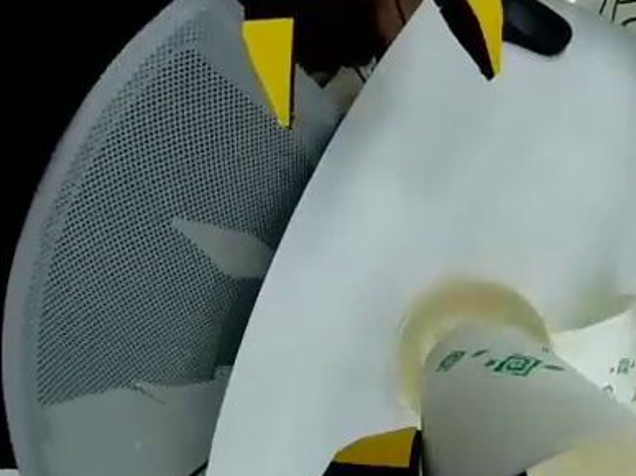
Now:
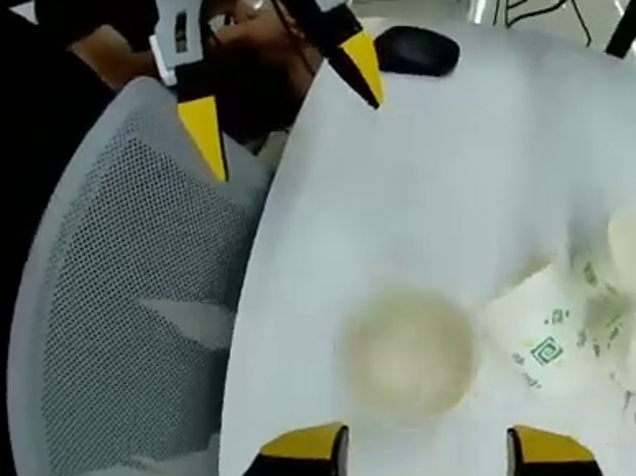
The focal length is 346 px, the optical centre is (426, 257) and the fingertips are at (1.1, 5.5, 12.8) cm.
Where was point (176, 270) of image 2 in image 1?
[216, 195]
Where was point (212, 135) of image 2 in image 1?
[283, 61]
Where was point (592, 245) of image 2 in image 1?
out of view
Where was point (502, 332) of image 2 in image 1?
[561, 365]
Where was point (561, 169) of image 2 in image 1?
out of view
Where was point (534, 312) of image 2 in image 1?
[602, 357]
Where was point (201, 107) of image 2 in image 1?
[275, 28]
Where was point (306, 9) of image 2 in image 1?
out of view
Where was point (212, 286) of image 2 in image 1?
[254, 219]
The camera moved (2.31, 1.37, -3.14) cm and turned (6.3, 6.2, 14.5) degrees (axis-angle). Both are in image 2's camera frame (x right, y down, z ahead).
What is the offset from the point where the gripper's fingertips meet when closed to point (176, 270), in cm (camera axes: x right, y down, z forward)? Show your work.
In image 1: (216, 195)
Lens distortion: too large to triangulate
Depth by eye ≈ 24.3 cm
Right of the camera ≈ -21.7 cm
Down from the camera ≈ 1.1 cm
From the fingertips = (right, down, depth) − fingertips = (-21.7, 1.1, 24.3) − (1.1, 5.5, 12.8) = (-22.8, -4.4, 11.5) cm
Would closing now pinch that exact spot? no
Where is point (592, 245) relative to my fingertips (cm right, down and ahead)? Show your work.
In image 1: out of view, so can't triangulate
Depth by eye ≈ 23.5 cm
Right of the camera ≈ 12.3 cm
Down from the camera ≈ -0.9 cm
From the fingertips = (right, down, depth) − fingertips = (12.3, -0.9, 23.5) − (1.1, 5.5, 12.8) = (11.2, -6.4, 10.7) cm
Would closing now pinch that exact spot? no
